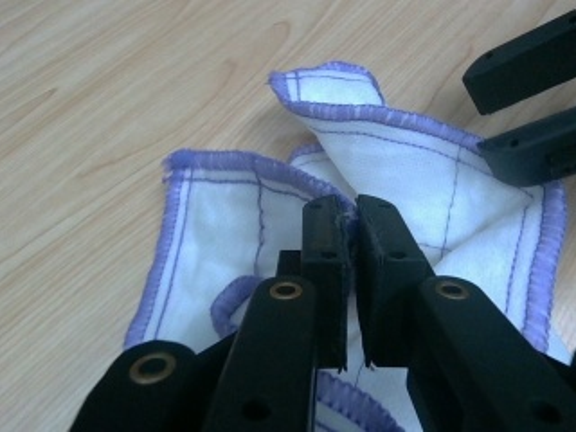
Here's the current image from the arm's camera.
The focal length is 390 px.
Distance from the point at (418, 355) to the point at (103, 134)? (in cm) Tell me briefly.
The distance separating the point at (103, 134) and the point at (418, 355) is roughly 18cm.

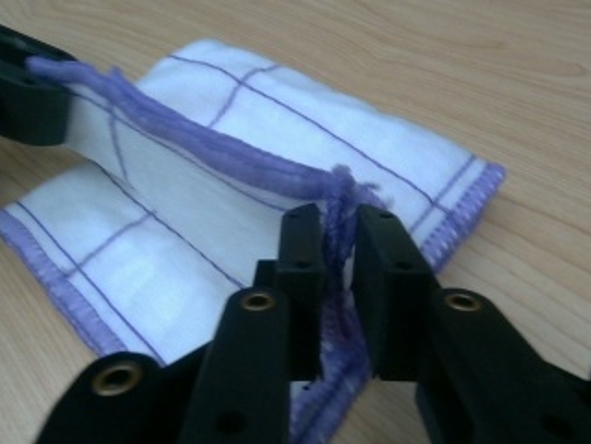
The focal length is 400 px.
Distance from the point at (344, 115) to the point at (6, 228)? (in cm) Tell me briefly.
The distance separating the point at (6, 228) and the point at (344, 115) is roughly 13cm.

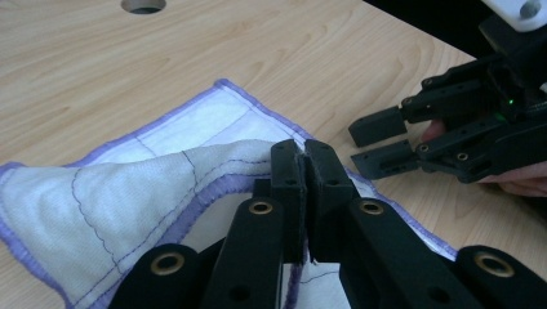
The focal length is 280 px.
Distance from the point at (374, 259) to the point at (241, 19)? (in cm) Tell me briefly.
The distance separating the point at (241, 19) and the point at (374, 259) is roughly 34cm.

